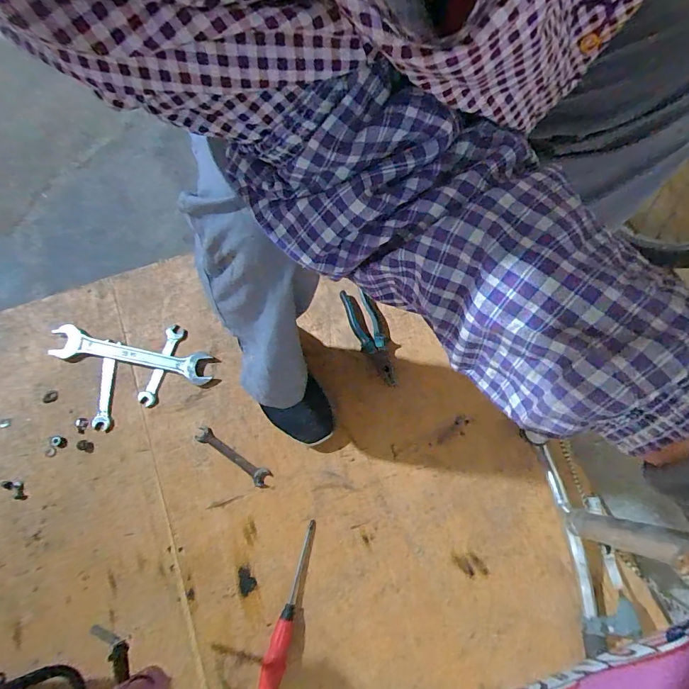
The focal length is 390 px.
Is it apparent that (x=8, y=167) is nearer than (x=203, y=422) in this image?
No

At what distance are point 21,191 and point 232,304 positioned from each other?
0.810 metres

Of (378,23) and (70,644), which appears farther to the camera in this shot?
(70,644)

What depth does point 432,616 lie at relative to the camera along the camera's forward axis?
58.4 centimetres

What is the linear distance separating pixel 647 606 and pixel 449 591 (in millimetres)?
304

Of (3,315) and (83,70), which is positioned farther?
(3,315)

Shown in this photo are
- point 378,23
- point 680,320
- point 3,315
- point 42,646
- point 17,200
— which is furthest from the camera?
point 17,200

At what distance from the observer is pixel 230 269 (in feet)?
1.052

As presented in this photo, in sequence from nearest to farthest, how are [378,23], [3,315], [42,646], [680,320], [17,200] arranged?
[378,23] < [680,320] < [42,646] < [3,315] < [17,200]

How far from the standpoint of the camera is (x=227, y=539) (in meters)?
0.608

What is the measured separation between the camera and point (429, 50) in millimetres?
149

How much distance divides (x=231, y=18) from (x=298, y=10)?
2.5 centimetres

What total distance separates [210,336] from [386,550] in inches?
18.59

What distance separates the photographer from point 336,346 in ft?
2.389

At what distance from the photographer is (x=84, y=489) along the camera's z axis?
2.033 ft

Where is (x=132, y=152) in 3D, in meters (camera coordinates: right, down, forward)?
(-0.485, -0.439, 0.900)

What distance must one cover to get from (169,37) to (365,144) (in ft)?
0.301

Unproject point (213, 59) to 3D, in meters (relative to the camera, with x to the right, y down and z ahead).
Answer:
(-0.052, -0.114, 0.157)

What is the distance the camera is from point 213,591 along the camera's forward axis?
1.946ft

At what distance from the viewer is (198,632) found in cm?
56.8

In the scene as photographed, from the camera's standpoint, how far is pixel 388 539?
2.025ft

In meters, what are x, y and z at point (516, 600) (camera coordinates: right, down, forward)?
(0.259, 0.385, 0.592)

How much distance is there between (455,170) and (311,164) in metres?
0.083
